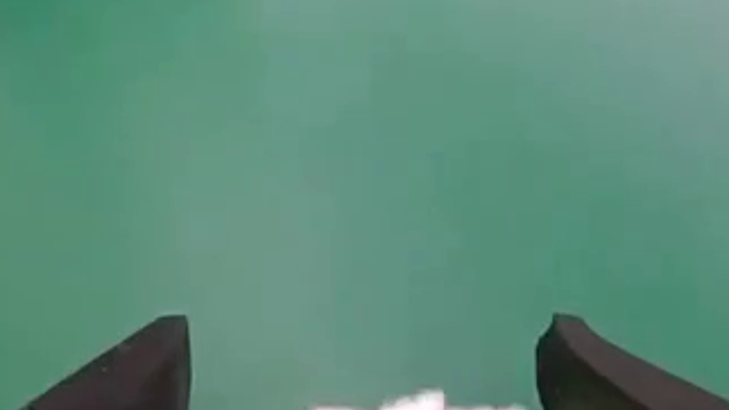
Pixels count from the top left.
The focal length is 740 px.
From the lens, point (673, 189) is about 18.3 cm away.
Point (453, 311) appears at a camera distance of 15.7 cm.
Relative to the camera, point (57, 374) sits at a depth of 13.9 cm.
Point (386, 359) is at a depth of 14.9 cm.
